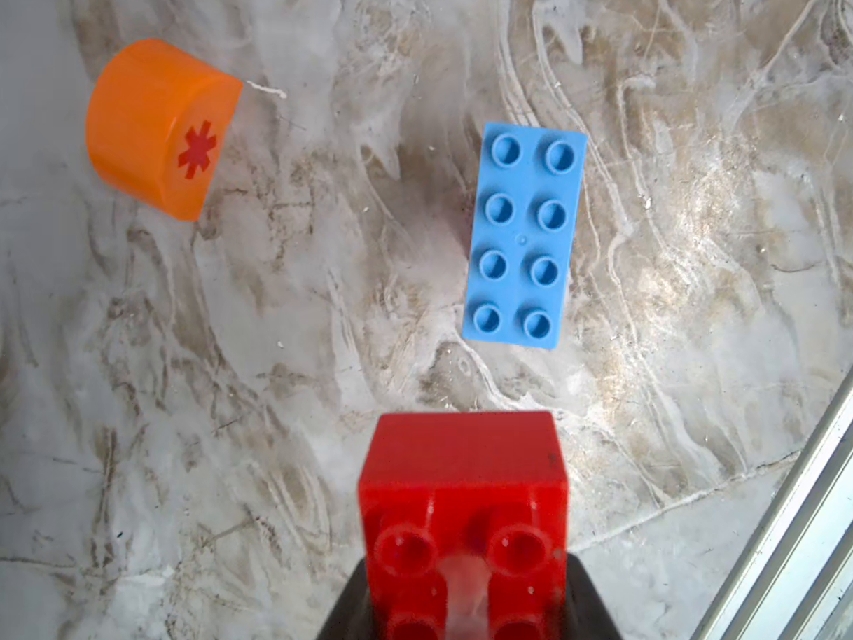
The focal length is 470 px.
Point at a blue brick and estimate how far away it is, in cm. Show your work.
Position in the image: (532, 160)
Opposite edges: (472, 230), (572, 241)
Apparent span = √((572 - 472)² + (241 - 230)²) = 101 px
Actual span ≈ 3.1 cm
Distance = focal length · actual span / apparent span = 470 · 3.1 / 101 = 14.4 cm
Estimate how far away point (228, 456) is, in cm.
24.5
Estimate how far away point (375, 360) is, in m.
0.235
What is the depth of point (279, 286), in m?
0.228
